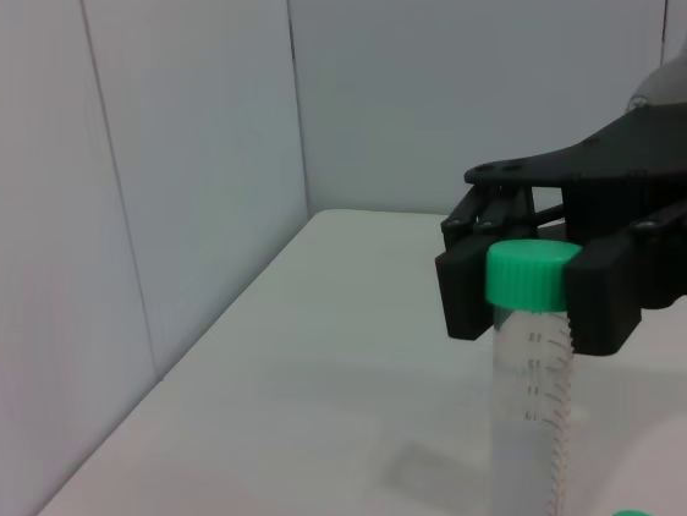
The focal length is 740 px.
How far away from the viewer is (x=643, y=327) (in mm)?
619

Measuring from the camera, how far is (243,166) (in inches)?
27.76

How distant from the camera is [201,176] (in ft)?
2.040

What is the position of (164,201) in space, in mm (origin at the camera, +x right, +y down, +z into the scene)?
(-137, -44, 567)

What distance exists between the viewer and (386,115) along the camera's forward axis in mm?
832

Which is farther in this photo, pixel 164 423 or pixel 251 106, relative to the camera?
pixel 251 106

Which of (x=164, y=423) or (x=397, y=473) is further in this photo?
(x=164, y=423)

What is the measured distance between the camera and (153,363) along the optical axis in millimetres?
570

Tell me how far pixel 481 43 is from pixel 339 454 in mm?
472

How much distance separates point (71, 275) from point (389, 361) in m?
0.251

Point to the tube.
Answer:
(532, 429)

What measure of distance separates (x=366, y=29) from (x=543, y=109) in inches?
8.08

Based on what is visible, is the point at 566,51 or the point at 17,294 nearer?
the point at 17,294

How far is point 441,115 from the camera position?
0.817 m

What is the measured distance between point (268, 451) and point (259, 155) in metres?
0.338

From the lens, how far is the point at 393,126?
2.741 feet

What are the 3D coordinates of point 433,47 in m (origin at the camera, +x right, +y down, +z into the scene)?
(0.094, -0.223, 0.786)

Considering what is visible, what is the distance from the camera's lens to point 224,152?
2.168 ft
